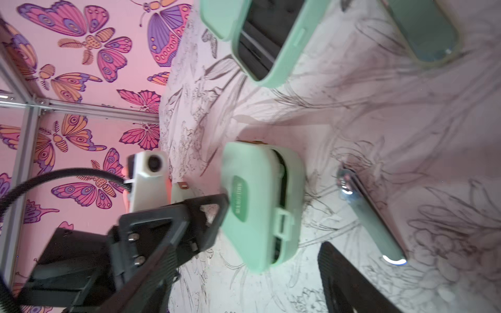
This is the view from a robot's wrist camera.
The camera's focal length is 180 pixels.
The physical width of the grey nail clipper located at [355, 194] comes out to 0.5 inches.
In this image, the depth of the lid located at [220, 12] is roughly 9.8 inches.
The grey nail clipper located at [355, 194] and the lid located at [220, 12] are 10.7 inches apart.
